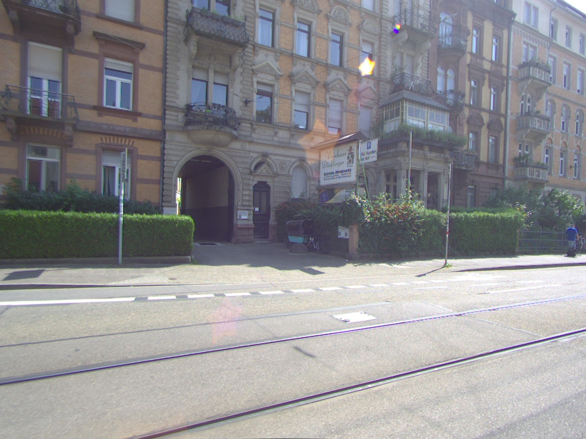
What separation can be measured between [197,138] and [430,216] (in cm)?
1064

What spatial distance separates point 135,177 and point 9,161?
4305mm

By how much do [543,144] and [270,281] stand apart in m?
33.0

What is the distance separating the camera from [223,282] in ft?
27.2

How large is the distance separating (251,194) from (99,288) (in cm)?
1123

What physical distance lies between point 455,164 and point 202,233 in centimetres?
1721

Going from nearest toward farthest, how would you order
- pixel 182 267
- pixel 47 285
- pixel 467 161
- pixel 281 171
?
pixel 47 285, pixel 182 267, pixel 281 171, pixel 467 161

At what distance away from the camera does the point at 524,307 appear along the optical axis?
6685 mm

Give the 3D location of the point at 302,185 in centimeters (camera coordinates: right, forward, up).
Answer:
(49, 1970, 178)

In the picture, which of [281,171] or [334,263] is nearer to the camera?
[334,263]

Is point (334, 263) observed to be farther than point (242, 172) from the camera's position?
No

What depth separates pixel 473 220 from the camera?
16.9 m

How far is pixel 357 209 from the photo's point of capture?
13.2 m

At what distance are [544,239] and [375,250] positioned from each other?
13.0m

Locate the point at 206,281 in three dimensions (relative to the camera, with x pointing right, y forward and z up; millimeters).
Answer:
(-2019, 8331, -1385)

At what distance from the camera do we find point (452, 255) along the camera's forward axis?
15810 mm

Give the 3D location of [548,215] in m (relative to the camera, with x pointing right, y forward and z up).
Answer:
(17.95, 25.57, 0.25)

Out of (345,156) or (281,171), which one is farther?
(281,171)

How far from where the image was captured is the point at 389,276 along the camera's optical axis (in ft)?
33.5

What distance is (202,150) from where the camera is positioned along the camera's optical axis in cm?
1666

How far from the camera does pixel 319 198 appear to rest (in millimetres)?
15986

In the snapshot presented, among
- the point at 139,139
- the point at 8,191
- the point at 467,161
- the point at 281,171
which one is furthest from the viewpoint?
the point at 467,161

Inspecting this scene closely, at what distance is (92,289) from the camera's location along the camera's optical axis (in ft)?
23.4
